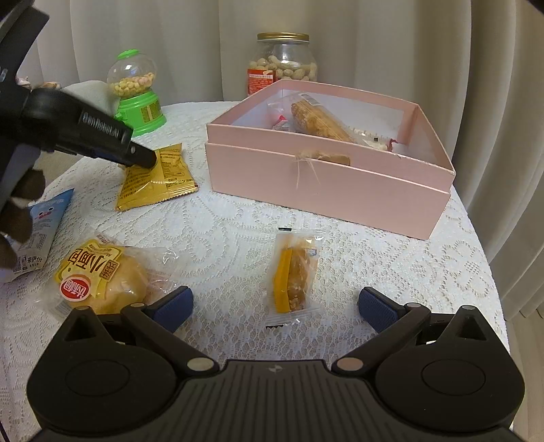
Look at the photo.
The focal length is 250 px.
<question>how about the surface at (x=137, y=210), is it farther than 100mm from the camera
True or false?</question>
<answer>true</answer>
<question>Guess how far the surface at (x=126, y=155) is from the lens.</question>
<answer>about 172mm</answer>
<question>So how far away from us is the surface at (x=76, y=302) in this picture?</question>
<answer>about 102mm</answer>
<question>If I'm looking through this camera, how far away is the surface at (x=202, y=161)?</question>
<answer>about 279mm</answer>
